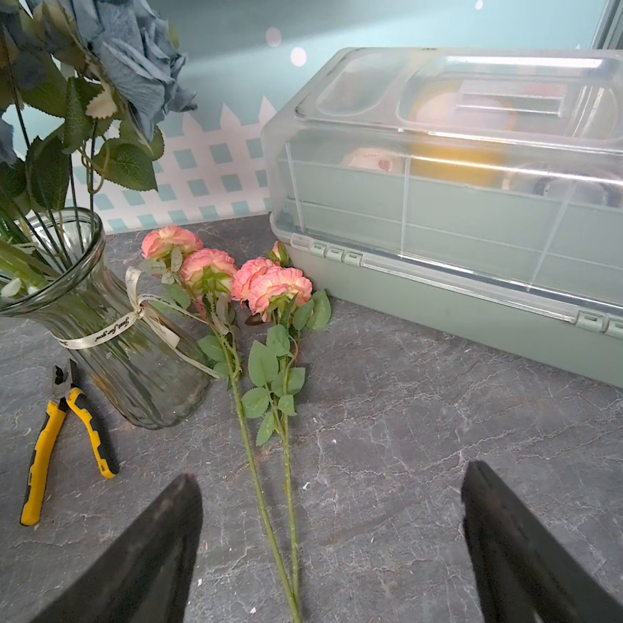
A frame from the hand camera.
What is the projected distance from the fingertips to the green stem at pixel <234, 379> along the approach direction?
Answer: 25.8 cm.
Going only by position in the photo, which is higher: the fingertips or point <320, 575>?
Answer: The fingertips.
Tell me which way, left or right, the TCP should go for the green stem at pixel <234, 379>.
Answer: Left.
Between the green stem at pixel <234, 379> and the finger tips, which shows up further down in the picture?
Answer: The finger tips.
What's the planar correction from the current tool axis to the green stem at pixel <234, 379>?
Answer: Left by 10.6 cm; down by 16.5 cm.
